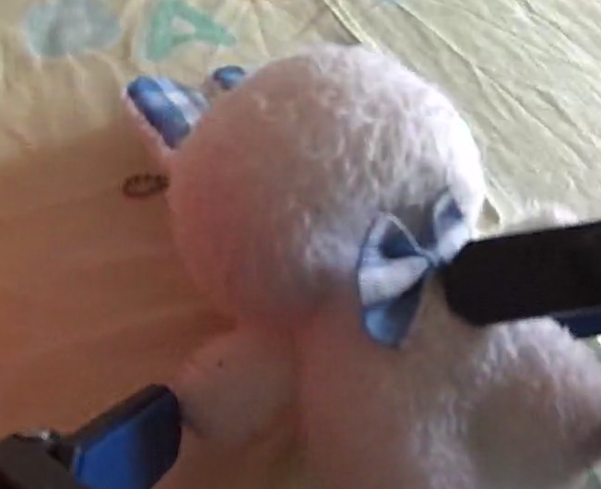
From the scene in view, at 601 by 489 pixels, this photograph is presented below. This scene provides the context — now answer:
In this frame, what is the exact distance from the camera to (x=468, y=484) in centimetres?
12.7

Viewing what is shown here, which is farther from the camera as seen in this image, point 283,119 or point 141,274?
point 141,274

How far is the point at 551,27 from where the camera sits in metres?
0.284

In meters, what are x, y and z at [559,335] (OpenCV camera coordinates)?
(0.052, 0.019, 0.132)

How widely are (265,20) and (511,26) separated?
10.7 centimetres

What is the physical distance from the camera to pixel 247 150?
135mm

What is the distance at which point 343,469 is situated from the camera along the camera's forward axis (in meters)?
0.132

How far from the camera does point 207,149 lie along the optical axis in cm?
13.7

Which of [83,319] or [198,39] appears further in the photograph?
[198,39]

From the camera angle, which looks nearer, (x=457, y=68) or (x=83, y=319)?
(x=83, y=319)

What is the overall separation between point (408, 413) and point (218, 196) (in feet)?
0.183

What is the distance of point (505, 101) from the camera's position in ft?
0.824

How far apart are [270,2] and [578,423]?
21.2 cm

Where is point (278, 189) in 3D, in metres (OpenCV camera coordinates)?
(-0.004, -0.011, 0.132)

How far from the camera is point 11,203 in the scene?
0.671 ft

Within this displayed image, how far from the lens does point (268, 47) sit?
0.257m

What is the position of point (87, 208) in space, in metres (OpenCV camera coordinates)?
(-0.067, -0.011, 0.206)

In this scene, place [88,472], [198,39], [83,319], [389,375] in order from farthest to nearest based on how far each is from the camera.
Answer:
[198,39], [83,319], [389,375], [88,472]

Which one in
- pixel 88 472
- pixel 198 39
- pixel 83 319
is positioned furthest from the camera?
pixel 198 39

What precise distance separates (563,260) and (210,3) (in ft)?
0.660

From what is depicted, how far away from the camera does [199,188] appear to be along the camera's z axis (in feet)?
0.448

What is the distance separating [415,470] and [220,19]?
0.198 meters
